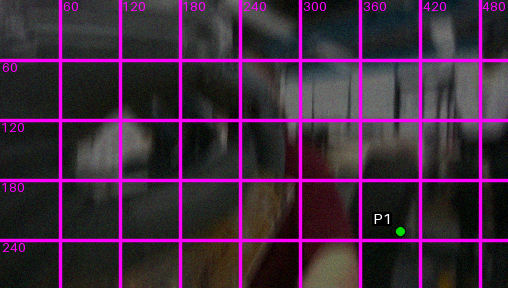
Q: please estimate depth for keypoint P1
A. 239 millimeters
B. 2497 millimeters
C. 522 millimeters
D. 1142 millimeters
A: C.
